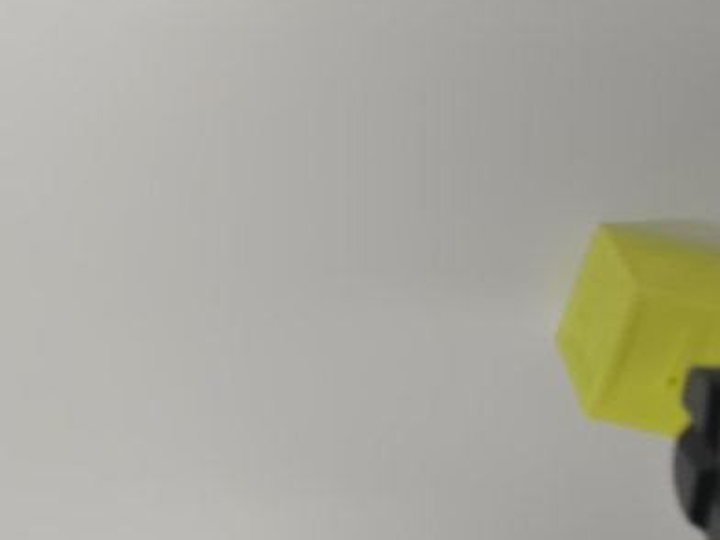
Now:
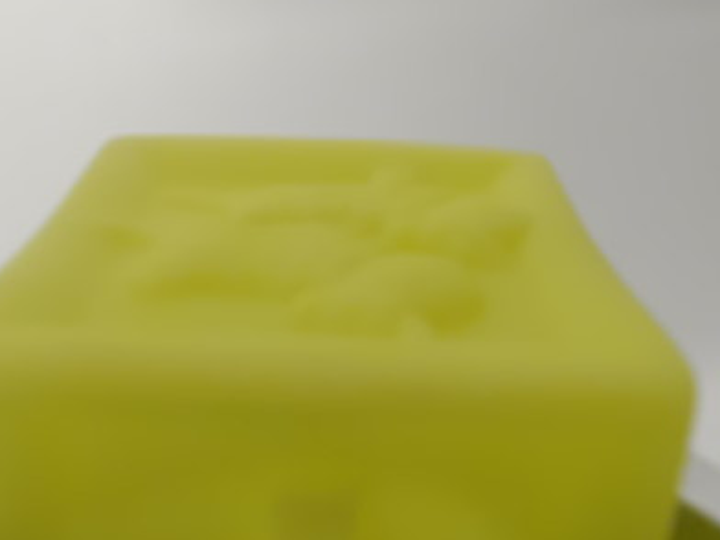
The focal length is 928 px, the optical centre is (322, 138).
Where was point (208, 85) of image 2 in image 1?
[520, 315]
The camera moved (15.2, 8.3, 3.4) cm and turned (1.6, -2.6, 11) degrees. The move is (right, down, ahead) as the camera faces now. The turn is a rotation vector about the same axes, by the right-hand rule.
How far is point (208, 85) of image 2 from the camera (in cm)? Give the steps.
In image 1: (520, 315)
Lens distortion: small
With the camera's turn undone = (520, 315) rotated by (-1.6, 2.6, -11) degrees = (599, 298)
Parallax in x = 599 − 208 = 391 px
Pixels from centre = 599 − 322 = 277 px
Depth = (focal length × move right − pixels from centre × move ahead) / parallax = (928 × 15.2 − 277 × 3.4) / 391 = (14105.6 − 941.8) / 391 = 13163.8 / 391 = 33.7 cm
